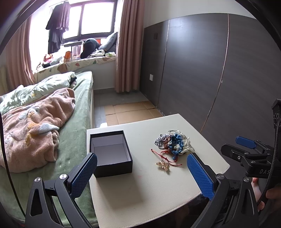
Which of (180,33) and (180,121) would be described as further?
(180,33)

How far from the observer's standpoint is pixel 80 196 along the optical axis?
188 millimetres

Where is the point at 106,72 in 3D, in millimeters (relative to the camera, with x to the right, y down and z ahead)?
(-570, -804, 1552)

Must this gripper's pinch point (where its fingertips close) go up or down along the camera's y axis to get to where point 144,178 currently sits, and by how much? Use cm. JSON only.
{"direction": "down", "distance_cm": 11.5}

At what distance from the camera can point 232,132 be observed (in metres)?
0.513

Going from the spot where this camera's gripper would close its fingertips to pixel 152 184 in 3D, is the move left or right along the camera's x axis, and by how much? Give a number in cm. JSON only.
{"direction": "right", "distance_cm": 2.9}

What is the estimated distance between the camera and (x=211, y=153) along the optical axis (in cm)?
32.4

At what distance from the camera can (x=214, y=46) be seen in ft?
1.564

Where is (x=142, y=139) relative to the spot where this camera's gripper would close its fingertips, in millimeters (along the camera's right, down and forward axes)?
(4, 28, 247)

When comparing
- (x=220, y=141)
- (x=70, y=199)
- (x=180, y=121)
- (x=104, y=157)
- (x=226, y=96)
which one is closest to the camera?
(x=70, y=199)

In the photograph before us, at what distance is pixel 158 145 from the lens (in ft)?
1.171

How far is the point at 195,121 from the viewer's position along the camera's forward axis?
0.845 m

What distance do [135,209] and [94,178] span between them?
13.4 centimetres

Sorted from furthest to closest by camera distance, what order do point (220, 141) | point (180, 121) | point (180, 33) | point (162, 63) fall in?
1. point (162, 63)
2. point (180, 33)
3. point (220, 141)
4. point (180, 121)

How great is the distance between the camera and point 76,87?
780mm

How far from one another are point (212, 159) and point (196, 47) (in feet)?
2.683

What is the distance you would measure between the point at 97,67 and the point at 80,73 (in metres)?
0.309

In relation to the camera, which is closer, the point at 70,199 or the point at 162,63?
the point at 70,199

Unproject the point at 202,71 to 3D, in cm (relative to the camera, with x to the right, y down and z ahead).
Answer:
(46.2, -38.3, 66.1)

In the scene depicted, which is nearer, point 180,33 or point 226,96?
point 226,96

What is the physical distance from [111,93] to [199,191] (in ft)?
5.982

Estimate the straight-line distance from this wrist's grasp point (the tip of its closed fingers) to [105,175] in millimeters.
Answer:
181

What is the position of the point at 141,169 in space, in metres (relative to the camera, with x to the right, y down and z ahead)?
(0.000, 0.133, 0.280)

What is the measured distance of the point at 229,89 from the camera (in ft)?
1.594

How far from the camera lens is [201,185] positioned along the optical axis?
0.227ft

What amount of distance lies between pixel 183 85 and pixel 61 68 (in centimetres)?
172.6

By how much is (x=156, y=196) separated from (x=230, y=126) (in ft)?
2.116
